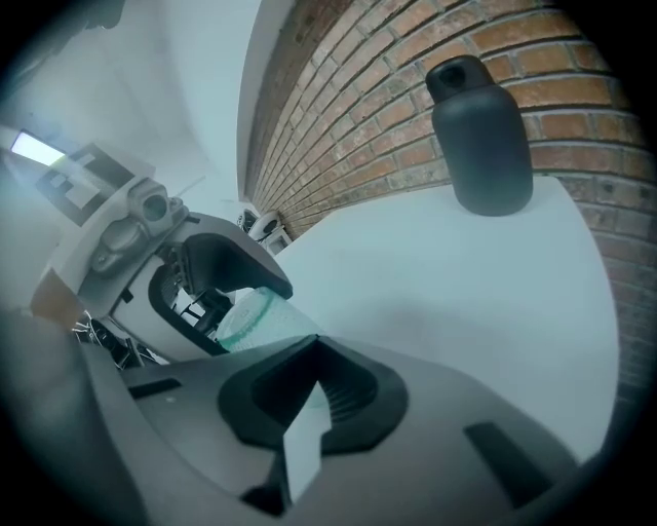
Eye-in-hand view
Q: Looking at this photo, what's the depth of the point at (398, 225) (centimeters)? Number only.
A: 29.5
Q: Please report the distance between the lens and the point at (317, 285). Measure in centimeters. Number only.
A: 28.9
Q: Can you tell how much farther the camera is from the point at (255, 172) than from the point at (303, 124) (centimeters)? Number only.
A: 71.7
Q: Depth of the point at (231, 207) from the viewer (centimeters)? Number only.
A: 216.0
Q: Can you tell how far the point at (349, 121) is from the camera (centimeters)? Number only.
A: 38.0
Q: Looking at this photo, what's the depth of the point at (341, 119) (centimeters)? Number only.
A: 39.1
Q: dist the point at (303, 124) to the point at (398, 225) (centimeters)? Number only.
A: 58.0
